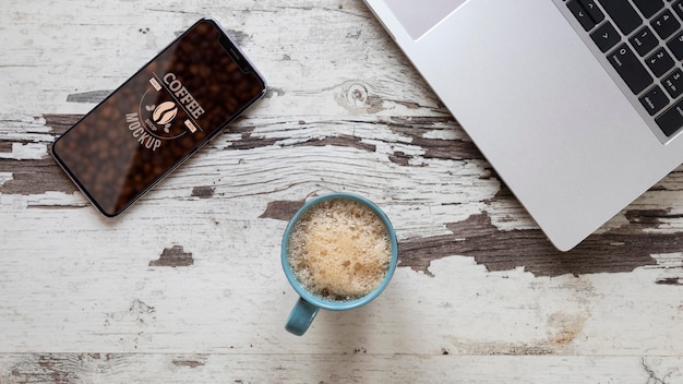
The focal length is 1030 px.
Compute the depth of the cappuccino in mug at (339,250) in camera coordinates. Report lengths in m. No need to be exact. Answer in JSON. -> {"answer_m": 0.68}
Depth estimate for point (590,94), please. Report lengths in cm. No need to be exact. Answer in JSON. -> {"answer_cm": 69}
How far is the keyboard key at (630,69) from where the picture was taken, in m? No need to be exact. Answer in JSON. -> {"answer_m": 0.67}
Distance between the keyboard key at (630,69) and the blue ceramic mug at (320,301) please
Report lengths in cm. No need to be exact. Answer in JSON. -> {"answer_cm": 25}
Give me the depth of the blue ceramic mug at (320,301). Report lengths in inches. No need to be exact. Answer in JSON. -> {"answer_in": 27}
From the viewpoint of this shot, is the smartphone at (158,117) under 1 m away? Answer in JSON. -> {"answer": true}
